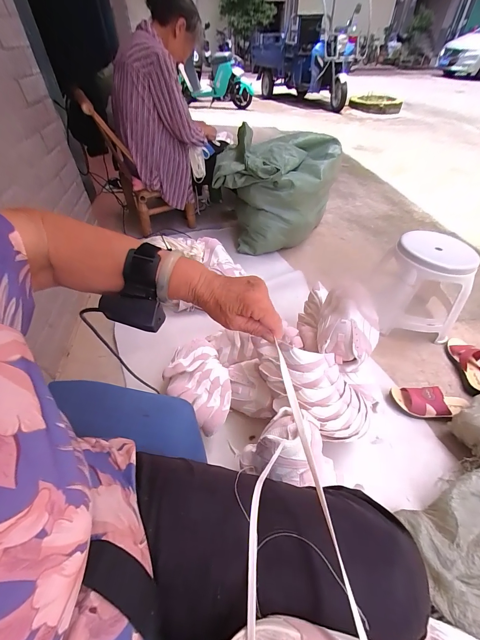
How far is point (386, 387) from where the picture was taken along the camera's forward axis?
886 mm

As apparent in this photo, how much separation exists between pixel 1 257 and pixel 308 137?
147.0 cm

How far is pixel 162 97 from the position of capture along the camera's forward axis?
1.070m

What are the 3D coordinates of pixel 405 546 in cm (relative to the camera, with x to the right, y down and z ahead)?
(14.9, 20.4, 25.6)

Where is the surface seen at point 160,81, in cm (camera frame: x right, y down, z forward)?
(-28.7, -86.0, 102.8)

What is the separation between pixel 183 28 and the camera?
1023mm

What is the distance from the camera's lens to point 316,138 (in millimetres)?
1333

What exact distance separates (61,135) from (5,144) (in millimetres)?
381

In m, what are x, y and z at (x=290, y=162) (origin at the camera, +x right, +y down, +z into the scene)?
(0.220, -0.687, 1.244)

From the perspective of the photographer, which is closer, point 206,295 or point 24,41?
point 206,295

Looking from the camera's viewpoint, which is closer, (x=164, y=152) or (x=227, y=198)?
(x=164, y=152)

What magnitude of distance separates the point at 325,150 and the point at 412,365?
1.056 meters

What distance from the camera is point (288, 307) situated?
4.200 feet

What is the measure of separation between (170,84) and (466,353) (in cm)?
140.6

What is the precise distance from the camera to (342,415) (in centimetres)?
64.4

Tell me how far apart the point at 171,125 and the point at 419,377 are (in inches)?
52.35

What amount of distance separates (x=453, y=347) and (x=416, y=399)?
0.325 metres

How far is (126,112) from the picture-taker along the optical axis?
1124mm

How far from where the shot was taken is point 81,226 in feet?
1.023

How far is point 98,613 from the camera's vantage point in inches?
7.85

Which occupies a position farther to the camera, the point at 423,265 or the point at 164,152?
the point at 164,152

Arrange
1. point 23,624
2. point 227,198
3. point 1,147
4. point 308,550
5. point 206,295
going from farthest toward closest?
1. point 227,198
2. point 1,147
3. point 206,295
4. point 308,550
5. point 23,624

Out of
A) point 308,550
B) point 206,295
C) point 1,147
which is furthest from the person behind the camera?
point 1,147
